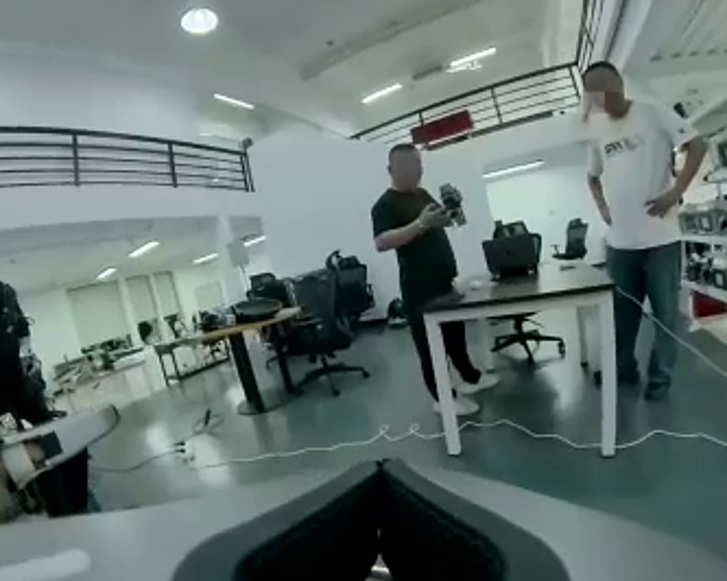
table visible? Yes or no?
Answer:
yes
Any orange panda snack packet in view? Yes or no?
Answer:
no
The surface at (191, 418) is how far from the camera?
Answer:
about 278 centimeters
Find the distance between the surface at (675, 455) and the surface at (424, 455).
Answer:
about 115 centimeters
